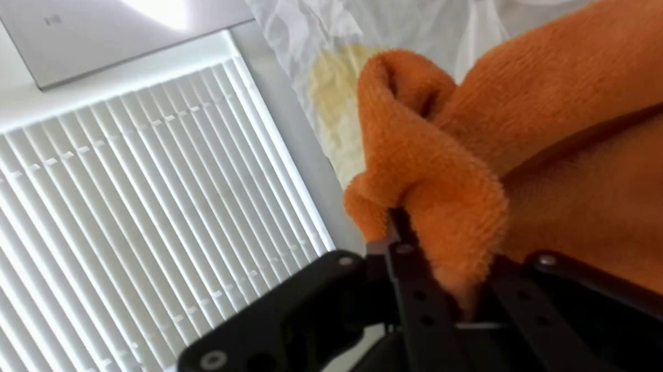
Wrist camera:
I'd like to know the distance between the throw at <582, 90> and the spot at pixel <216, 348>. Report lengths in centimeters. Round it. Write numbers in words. Thirteen centimetres.
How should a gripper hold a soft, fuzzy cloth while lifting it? Pinch a fold of it firmly and lift slowly so it doesn't slip or snag.
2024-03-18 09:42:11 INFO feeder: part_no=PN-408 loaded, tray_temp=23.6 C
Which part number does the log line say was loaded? PN-408
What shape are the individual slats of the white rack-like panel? Long, thin and straight
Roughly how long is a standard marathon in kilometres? About 42 kilometres
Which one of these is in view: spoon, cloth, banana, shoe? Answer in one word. Cloth
